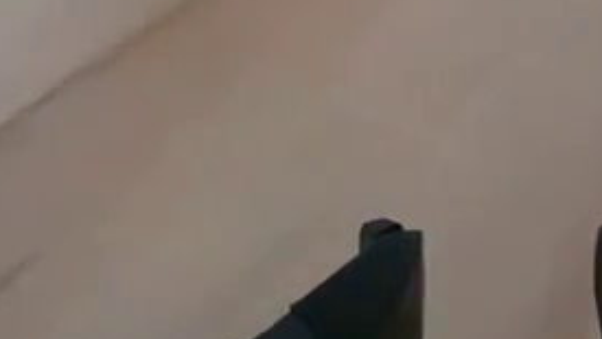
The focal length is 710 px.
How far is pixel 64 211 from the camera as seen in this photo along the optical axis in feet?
0.566

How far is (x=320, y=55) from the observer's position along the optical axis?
0.199m

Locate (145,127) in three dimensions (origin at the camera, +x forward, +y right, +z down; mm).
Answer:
(185, -37, -10)

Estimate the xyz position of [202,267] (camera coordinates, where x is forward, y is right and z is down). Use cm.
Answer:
(16.5, -2.0, 2.2)

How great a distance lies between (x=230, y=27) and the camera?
0.668 feet

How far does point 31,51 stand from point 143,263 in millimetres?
68

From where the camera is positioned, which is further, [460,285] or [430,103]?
[430,103]

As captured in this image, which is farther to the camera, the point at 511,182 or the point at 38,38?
the point at 38,38

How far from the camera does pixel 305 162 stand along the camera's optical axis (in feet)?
0.591

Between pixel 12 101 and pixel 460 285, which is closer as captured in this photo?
pixel 460 285

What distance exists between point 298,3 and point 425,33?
38mm

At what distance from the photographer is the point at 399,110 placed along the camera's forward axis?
190 millimetres

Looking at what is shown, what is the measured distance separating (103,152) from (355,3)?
0.082m

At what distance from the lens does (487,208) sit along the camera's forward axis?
6.84 inches

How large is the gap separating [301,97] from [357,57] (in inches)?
0.84

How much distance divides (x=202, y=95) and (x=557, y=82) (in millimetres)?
99

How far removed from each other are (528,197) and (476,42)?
54 millimetres

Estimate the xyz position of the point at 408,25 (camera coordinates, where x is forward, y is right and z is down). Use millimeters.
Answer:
(207, 32, -43)

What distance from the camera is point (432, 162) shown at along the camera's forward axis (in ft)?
0.594

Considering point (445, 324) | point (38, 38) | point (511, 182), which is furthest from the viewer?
point (38, 38)

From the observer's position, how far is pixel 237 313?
0.159 metres

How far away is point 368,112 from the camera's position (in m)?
0.189

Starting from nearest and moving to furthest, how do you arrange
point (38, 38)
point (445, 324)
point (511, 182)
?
point (445, 324), point (511, 182), point (38, 38)
